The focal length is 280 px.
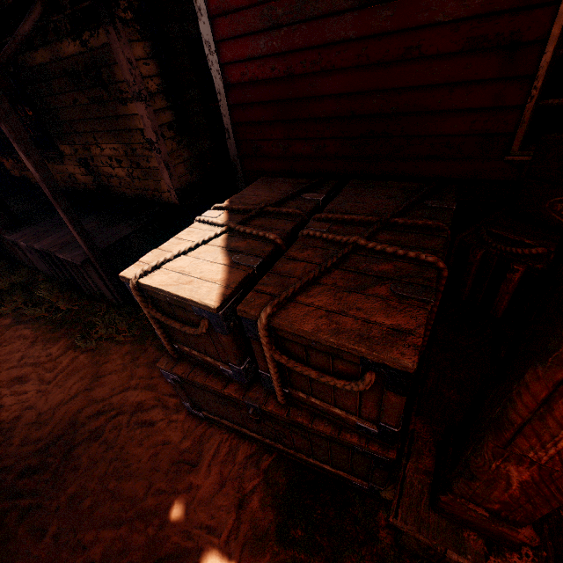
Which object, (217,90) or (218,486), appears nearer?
(218,486)

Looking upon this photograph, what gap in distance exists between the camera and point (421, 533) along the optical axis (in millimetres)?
1381

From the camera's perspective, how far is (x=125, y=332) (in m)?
4.23

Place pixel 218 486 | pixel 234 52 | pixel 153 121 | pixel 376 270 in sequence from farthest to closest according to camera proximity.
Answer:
pixel 153 121 → pixel 234 52 → pixel 218 486 → pixel 376 270

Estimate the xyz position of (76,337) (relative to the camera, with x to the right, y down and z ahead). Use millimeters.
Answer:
(-3152, 857, 4320)

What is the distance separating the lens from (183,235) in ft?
8.11

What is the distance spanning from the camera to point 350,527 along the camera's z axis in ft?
7.11

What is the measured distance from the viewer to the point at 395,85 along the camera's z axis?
108 inches

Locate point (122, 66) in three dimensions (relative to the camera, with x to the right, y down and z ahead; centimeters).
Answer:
(-227, -307, 402)

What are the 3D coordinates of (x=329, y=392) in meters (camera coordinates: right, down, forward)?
(0.30, 0.70, 1.77)

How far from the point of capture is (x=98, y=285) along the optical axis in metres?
4.57

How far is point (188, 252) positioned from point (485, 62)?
2.92 m

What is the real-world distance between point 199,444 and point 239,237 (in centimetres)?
213

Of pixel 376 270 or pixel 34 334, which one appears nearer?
pixel 376 270

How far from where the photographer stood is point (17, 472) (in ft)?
9.35

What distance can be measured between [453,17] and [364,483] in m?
3.83

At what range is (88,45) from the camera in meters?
4.12

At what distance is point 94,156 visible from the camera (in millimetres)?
5734

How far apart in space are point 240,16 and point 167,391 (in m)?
4.27

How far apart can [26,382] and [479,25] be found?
6.24 m

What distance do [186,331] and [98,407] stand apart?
221 cm

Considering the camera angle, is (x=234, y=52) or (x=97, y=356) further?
(x=97, y=356)

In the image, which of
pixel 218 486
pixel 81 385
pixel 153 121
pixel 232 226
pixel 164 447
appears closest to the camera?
pixel 232 226
